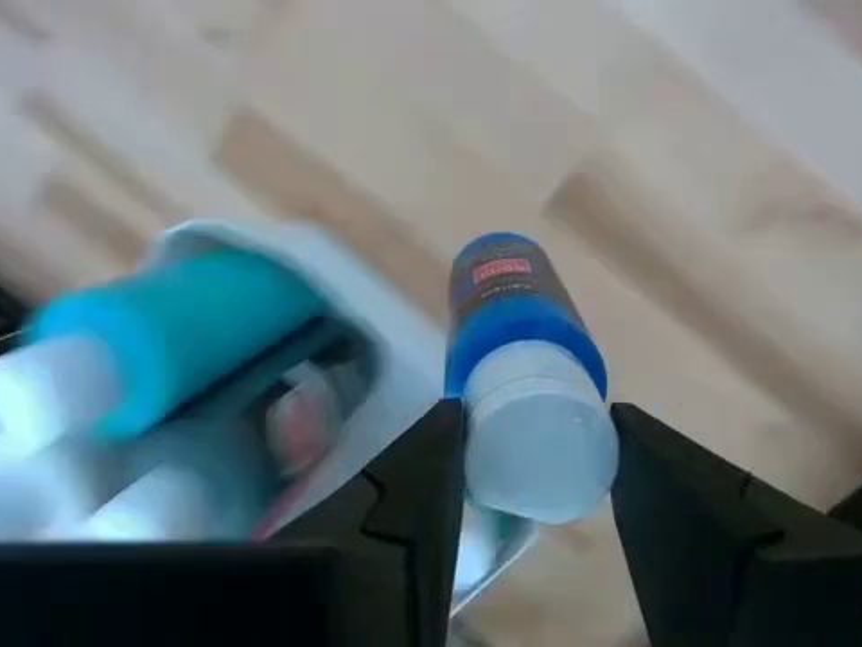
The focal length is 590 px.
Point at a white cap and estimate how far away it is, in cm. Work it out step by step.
Position in the image: (543, 432)
Opposite edges: (538, 342), (542, 520)
Apparent size = sqrt((542 - 538)^2 + (520 - 342)^2) = 178 px
True size ≈ 3.2 cm
Distance from the camera = focal length * true size / apparent size = 590 * 3.2 / 178 = 10.6 cm
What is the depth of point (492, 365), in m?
0.11
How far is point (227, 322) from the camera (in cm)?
21.3
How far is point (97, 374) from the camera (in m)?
0.17
